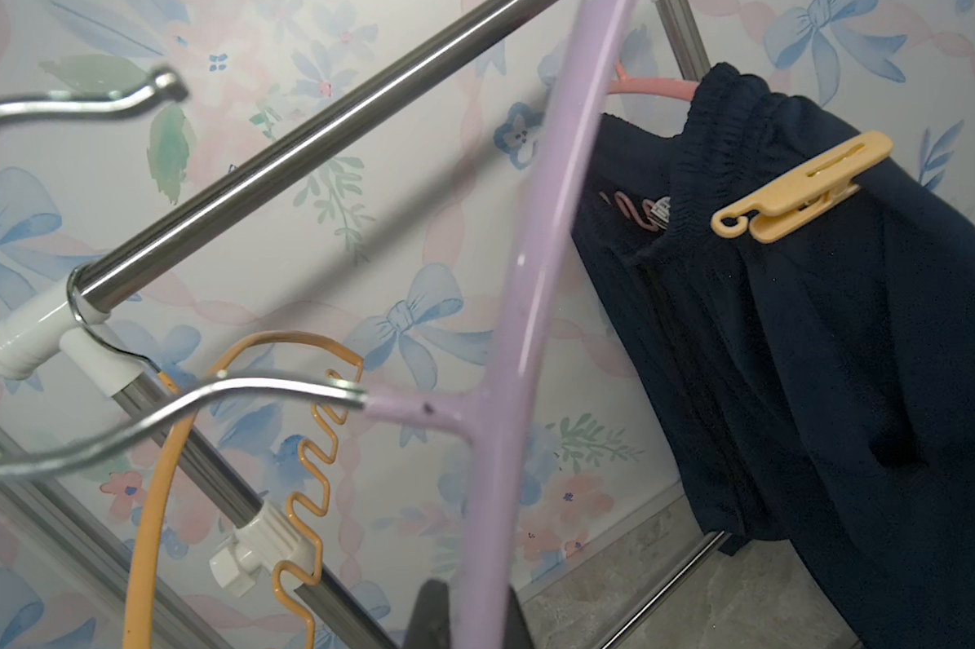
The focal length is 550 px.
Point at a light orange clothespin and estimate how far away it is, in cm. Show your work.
Location: (804, 187)
Edges: (726, 238), (892, 143)
Size in pixels = sqrt((892 - 726)**2 + (238 - 143)**2) = 191 px
Physical size ~ 7.4 cm
Distance from the camera = focal length * physical size / size in pixels = 550 * 7.4 / 191 = 21.3 cm
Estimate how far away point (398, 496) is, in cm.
66.0
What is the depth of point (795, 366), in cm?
31.2
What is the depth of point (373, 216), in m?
0.57
